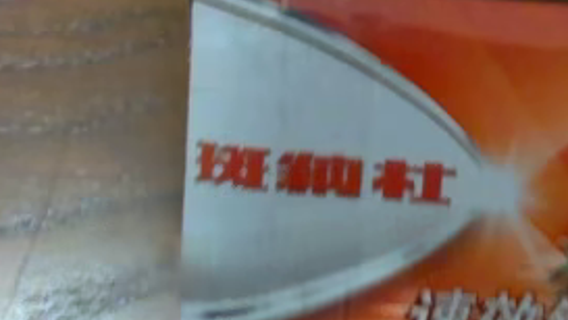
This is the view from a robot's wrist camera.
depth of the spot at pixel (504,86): 3.6 in.
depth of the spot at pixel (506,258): 3.7 in.
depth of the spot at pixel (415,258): 3.7 in.
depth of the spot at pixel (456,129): 3.6 in.
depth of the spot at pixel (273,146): 3.7 in.
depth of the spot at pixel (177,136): 5.1 in.
